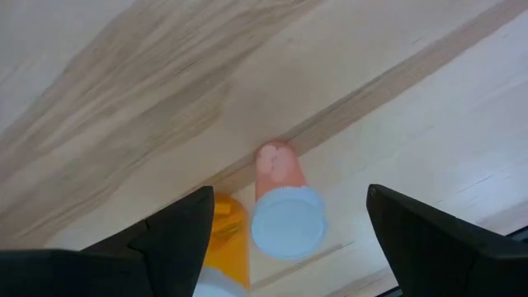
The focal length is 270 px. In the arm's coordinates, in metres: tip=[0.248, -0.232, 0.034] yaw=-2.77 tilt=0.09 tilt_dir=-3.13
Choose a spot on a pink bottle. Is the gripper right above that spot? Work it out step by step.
Pink bottle: at (280, 205)
Where the gripper would land: (291, 197)
Error right in the picture ≈ -0.007 m
Error up in the picture ≈ 0.007 m (measured parallel to the ground, though from here the point appears below the landing spot)
Picture right, in the arm's axes = (cos(yaw), sin(yaw)) = (cos(-2.77), sin(-2.77)) = (-0.932, -0.363)
Picture up, in the arm's axes = (-sin(yaw), cos(yaw)) = (0.363, -0.932)
Move = error right · picture right + error up · picture up = -0.007 · (-0.932, -0.363) + 0.007 · (0.363, -0.932) = (0.009, -0.004) m
Target = tip + move = (0.248, -0.232) + (0.009, -0.004) = (0.257, -0.236) m
Distance to move = √(0.009² + (-0.004)²) = 0.010 m
Lined up (within 0.02 m)? 0.010 < 0.02, so yes
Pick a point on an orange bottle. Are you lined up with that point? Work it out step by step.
Orange bottle: at (227, 239)
Where the gripper would land: (291, 197)
Error right in the picture ≈ -0.029 m
Error up in the picture ≈ -0.031 m
Picture right, in the arm's axes = (cos(yaw), sin(yaw)) = (cos(-2.77), sin(-2.77)) = (-0.932, -0.363)
Picture up, in the arm's axes = (-sin(yaw), cos(yaw)) = (0.363, -0.932)
Move = error right · picture right + error up · picture up = -0.029 · (-0.932, -0.363) + (-0.031) · (0.363, -0.932) = (0.016, 0.039) m
Target = tip + move = (0.248, -0.232) + (0.016, 0.039) = (0.264, -0.193) m
Distance to move = √(0.016² + 0.039²) = 0.042 m
Lined up (within 0.02 m)? 0.042 ≥ 0.02, so no
